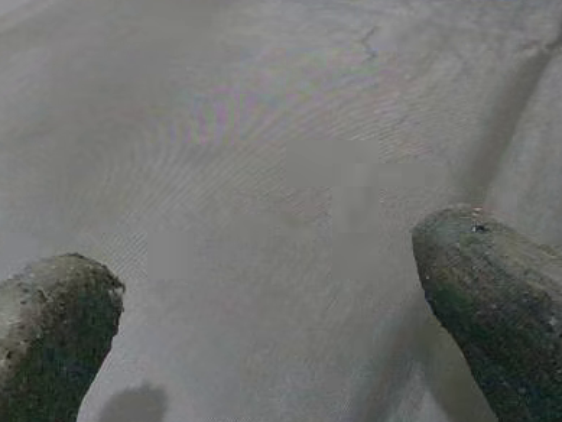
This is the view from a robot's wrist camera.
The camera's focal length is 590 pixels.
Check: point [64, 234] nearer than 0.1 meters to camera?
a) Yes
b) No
b
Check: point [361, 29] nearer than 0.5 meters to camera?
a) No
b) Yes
b
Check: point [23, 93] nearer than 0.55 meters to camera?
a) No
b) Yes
b
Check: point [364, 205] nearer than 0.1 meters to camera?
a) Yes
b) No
b
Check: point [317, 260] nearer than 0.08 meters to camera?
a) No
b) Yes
a
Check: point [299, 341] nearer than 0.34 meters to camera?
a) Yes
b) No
a
